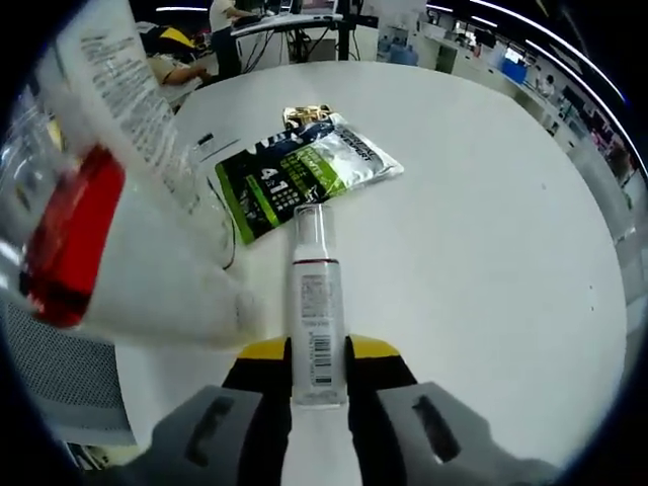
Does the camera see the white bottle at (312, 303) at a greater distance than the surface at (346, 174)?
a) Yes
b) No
b) No
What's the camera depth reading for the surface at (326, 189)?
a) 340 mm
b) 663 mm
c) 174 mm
c) 174 mm
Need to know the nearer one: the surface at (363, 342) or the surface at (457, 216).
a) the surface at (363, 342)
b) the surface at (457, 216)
a) the surface at (363, 342)
